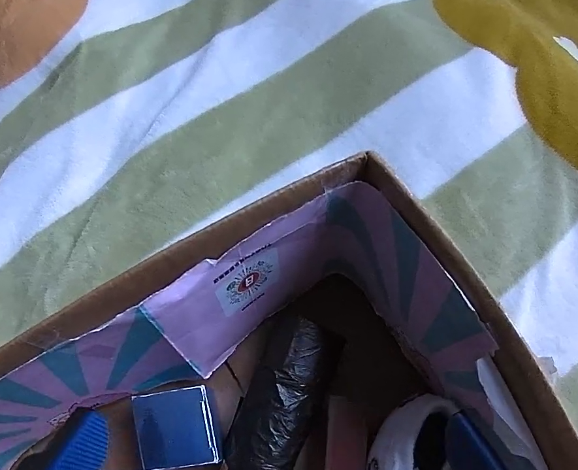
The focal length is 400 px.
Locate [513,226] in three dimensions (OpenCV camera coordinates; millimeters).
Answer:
(136, -10, 215)

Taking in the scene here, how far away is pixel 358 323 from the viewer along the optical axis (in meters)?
0.205

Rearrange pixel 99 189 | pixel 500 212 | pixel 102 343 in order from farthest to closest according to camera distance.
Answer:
pixel 99 189, pixel 500 212, pixel 102 343

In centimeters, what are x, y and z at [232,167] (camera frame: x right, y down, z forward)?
(-3.5, -4.3, 24.6)

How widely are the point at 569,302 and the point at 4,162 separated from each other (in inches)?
16.49

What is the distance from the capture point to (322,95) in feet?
0.859

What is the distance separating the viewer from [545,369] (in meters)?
0.108

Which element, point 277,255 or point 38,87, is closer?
point 277,255

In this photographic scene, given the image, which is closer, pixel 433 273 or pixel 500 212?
pixel 433 273

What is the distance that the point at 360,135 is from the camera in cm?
24.7

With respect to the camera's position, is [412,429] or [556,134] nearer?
[412,429]

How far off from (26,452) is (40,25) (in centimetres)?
35.1

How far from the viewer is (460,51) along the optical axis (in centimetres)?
25.7

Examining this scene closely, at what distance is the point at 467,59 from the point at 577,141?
9.8 cm

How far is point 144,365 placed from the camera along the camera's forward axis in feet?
0.532

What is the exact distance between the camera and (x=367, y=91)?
0.256 m

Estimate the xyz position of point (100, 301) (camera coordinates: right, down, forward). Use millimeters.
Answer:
(-62, 20, 120)

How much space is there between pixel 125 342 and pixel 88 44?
268 mm

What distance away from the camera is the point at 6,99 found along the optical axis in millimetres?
276

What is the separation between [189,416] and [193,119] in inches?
7.54

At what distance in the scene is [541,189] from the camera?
220mm

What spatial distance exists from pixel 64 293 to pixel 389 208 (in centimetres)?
19.5

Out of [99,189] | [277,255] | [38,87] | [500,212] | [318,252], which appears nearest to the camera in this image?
[277,255]
